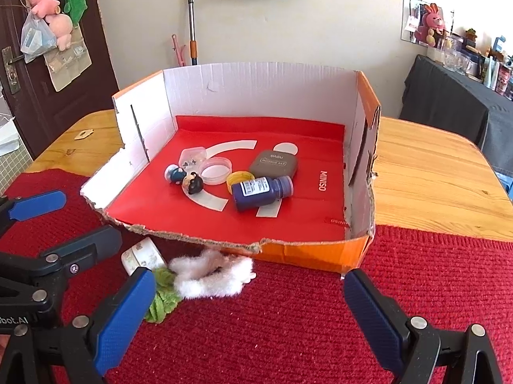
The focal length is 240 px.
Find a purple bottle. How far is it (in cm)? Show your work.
Location: (264, 190)
Opposite edges: (233, 198), (292, 184)
Size in pixels = sqrt((292 - 233)^2 + (198 - 184)^2) = 61 px
Real size ≈ 5.9 cm
Distance = focal length * real size / size in pixels = 240 * 5.9 / 61 = 23.2 cm
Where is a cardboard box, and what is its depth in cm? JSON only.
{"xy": [253, 106], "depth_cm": 32.3}
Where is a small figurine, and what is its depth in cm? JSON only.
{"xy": [174, 174], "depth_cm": 27.2}
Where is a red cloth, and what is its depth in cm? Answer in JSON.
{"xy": [272, 373], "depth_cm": 13.8}
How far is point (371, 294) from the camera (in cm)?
8.3
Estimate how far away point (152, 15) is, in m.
1.020
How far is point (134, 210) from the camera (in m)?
0.253
